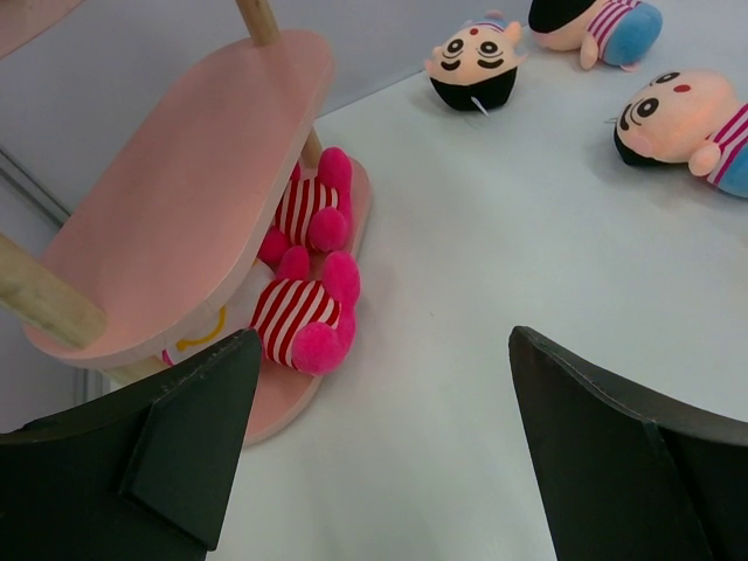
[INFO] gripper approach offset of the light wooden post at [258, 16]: 414 mm.
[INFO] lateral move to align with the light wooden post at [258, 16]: Left by 127 mm.
